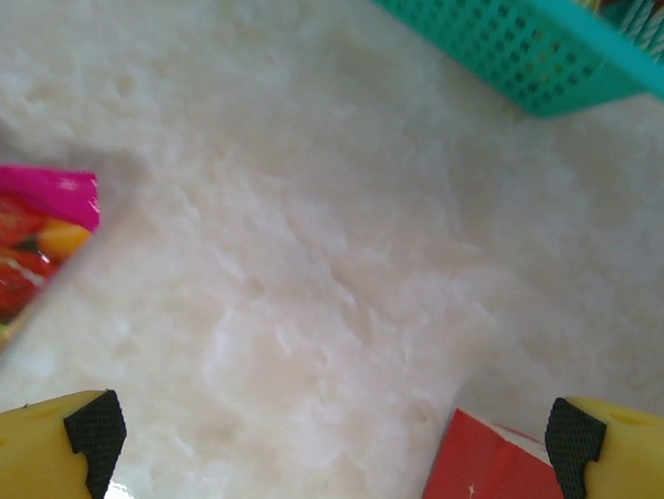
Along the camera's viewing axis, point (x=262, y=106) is 0.273 m out.
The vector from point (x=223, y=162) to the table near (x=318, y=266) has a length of 0.085 m.
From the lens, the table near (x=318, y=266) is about 0.262 m away.
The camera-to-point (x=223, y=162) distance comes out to 0.264 m.
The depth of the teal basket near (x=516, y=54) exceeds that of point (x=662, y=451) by 0.185 m.
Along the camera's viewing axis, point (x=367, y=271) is 0.265 m out.
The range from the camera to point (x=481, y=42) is 0.257 m.
